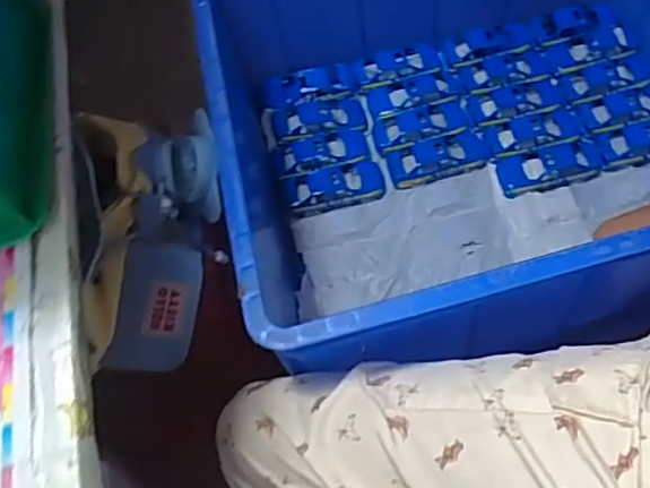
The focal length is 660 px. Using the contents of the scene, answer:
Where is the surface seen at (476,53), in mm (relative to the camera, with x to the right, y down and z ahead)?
(218, -273, 907)

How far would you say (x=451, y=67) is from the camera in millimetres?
913

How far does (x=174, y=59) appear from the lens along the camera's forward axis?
1666mm

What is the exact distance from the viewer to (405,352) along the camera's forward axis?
2.209 feet

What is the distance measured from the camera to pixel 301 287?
0.78m

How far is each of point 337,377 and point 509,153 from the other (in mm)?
402

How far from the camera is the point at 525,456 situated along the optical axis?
1.563 ft

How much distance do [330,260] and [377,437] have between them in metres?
0.30

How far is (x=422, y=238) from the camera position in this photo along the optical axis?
80.2 centimetres

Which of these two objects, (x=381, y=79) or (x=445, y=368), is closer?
(x=445, y=368)

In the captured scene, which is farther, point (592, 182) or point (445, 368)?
point (592, 182)

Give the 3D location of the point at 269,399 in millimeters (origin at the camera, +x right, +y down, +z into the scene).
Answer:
(-46, 133, 602)

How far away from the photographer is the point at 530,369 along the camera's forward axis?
20.24 inches

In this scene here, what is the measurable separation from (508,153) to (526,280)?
370mm

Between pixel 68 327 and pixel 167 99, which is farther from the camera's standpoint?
pixel 167 99

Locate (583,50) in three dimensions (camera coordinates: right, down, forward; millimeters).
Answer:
(374, -278, 896)

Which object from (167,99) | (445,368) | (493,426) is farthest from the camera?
(167,99)

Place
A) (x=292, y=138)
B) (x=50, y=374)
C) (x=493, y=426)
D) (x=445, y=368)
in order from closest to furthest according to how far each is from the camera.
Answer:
1. (x=50, y=374)
2. (x=493, y=426)
3. (x=445, y=368)
4. (x=292, y=138)

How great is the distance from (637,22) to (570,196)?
0.30 meters

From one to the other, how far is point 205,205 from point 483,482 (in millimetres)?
365

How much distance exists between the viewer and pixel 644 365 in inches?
19.01

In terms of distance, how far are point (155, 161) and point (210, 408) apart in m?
0.34

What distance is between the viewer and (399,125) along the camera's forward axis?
86.0 cm
